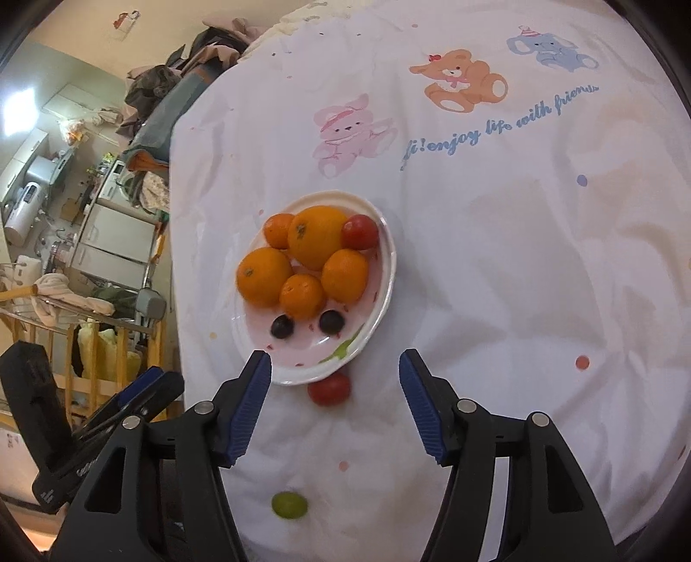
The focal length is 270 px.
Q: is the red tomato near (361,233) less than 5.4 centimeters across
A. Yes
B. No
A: A
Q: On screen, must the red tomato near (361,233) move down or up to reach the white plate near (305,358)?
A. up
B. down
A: B
